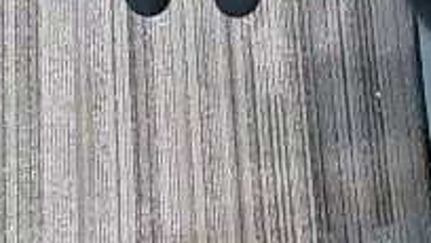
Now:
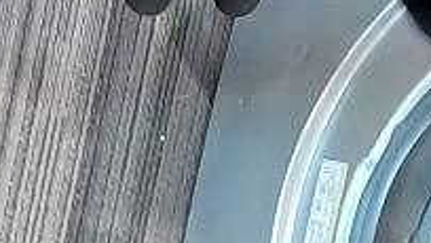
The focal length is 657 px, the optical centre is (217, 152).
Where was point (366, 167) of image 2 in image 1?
out of view
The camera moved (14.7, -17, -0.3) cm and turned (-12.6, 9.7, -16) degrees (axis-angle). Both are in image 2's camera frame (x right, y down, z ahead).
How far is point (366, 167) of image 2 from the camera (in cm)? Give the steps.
Match in image 1: out of view, so can't triangulate
Depth by eye ≈ 48.1 cm
